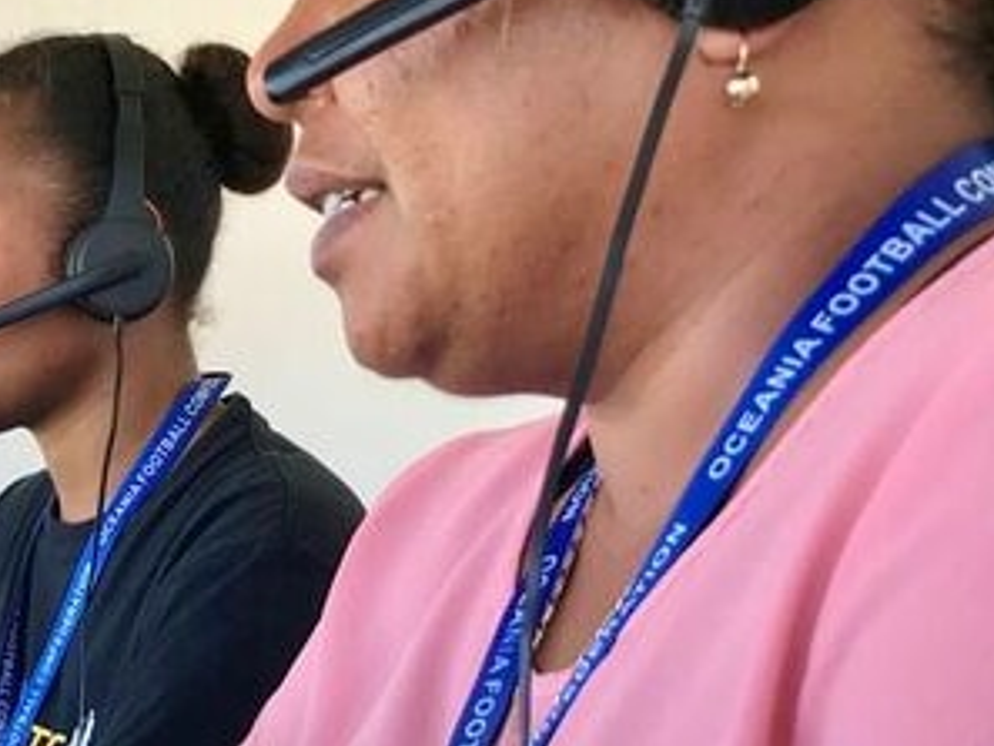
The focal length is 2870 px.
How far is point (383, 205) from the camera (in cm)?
102.5
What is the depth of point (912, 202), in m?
0.970
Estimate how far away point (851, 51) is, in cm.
97.5
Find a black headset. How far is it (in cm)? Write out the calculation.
Location: (115, 235)
Edge pixels: (68, 306), (165, 68)
Size in the image = √((165 - 68)² + (306 - 68)²) = 257 px
Real size ≈ 14.9 cm
Distance = focal length · real size / size in the image = 2870 · 14.9 / 257 = 166.4 cm
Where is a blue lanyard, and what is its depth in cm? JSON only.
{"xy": [65, 627], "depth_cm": 162.7}
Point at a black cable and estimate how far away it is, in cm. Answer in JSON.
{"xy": [98, 513], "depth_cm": 169.0}
